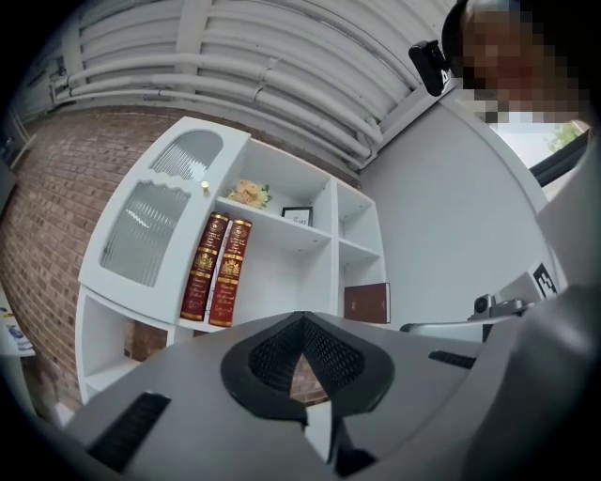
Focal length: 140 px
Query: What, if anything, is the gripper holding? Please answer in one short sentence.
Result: The gripper does not appear to be holding anything.
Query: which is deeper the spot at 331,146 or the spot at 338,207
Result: the spot at 331,146
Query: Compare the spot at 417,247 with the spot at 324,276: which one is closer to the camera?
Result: the spot at 324,276
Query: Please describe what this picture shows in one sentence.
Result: A wide-angle view from a gripper shows a white shelving unit with a glass-panelled door, holding dark red books, flowers and a small frame, in a room with a brick-patterned surface and white pipes.
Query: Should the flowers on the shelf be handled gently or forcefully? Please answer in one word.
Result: Gently
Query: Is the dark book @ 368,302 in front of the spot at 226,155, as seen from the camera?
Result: no
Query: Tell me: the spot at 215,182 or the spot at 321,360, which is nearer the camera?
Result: the spot at 321,360
